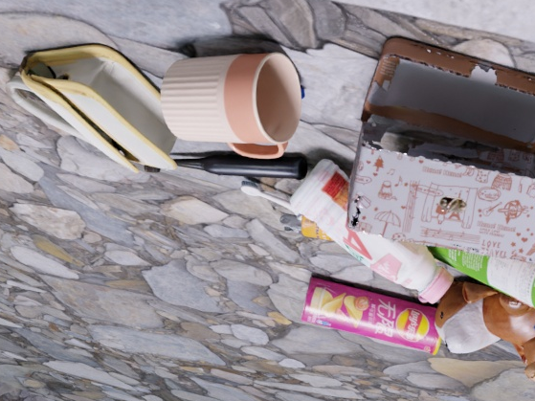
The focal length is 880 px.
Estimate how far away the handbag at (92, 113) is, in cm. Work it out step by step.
Opposite edges: (15, 74), (176, 165)
Actual size across the line of sight ≈ 19.8 cm
Size in pixels = √((176 - 15)² + (165 - 74)²) = 185 px
Depth = focal length × actual size / size in pixels = 880 × 19.8 / 185 = 94.2 cm
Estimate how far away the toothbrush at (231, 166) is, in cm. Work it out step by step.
Opposite edges: (175, 162), (309, 167)
Actual size across the line of sight ≈ 15.5 cm
Size in pixels = √((309 - 175)² + (167 - 162)²) = 134 px
Depth = focal length × actual size / size in pixels = 880 × 15.5 / 134 = 101.8 cm
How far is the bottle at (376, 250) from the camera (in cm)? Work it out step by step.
Opposite edges: (302, 180), (448, 289)
Actual size across the line of sight ≈ 20.1 cm
Size in pixels = √((448 - 302)² + (289 - 180)²) = 182 px
Depth = focal length × actual size / size in pixels = 880 × 20.1 / 182 = 97.2 cm
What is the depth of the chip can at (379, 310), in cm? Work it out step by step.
Opposite edges: (305, 298), (438, 331)
Actual size across the line of sight ≈ 20.5 cm
Size in pixels = √((438 - 305)² + (331 - 298)²) = 137 px
Depth = focal length × actual size / size in pixels = 880 × 20.5 / 137 = 131.7 cm
